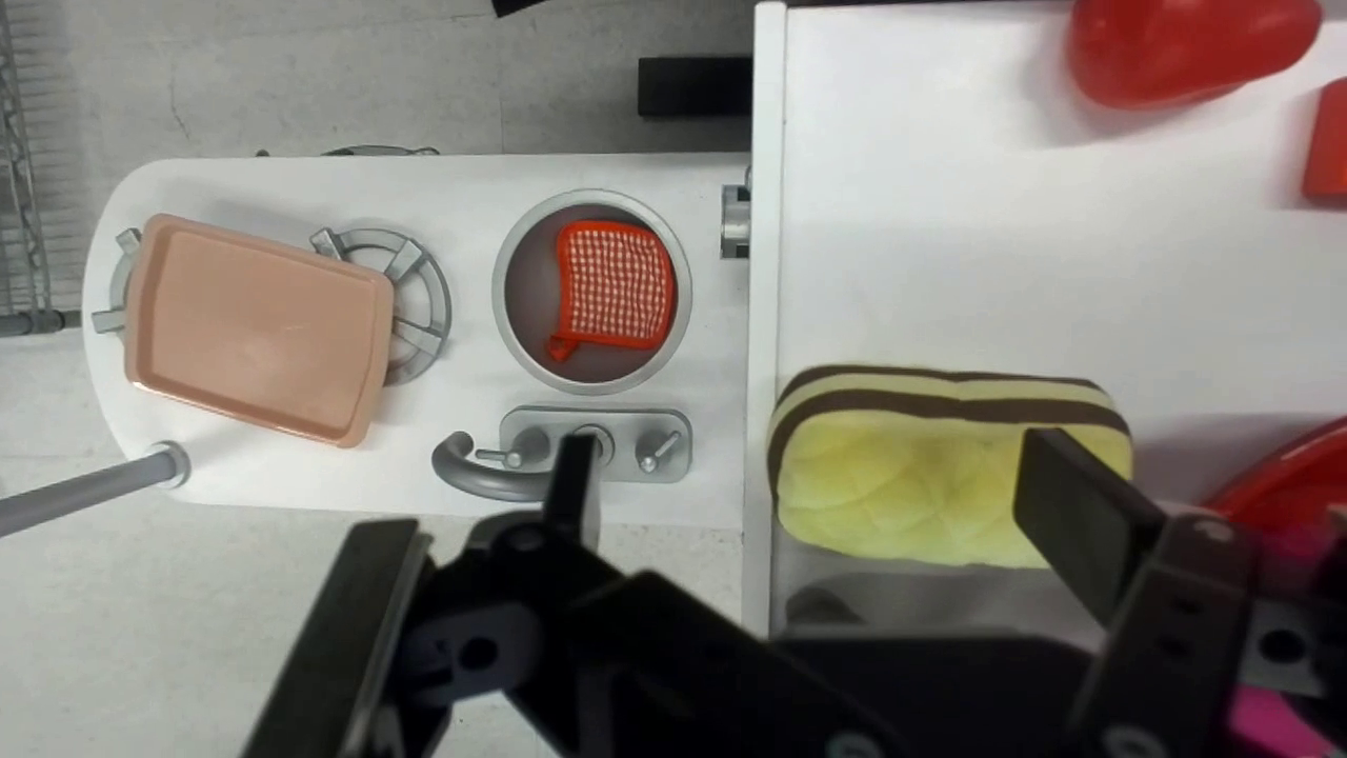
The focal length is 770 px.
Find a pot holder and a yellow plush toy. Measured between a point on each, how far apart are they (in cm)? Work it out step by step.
Pot holder: at (617, 283), depth ≈ 64.6 cm
Yellow plush toy: at (926, 467), depth ≈ 18.6 cm
Offset in the image plane ≈ 14.7 cm
Depth offset = 64.6 - 18.6 = 46.0 cm
Total distance = √(offset in the image plane² + depth offset²) = √(14.7² + 46.0²) = 48.3 cm
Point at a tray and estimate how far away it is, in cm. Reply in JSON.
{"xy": [257, 328], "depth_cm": 62.5}
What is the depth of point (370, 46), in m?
1.039
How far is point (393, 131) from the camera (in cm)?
105.3
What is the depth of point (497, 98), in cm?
102.8
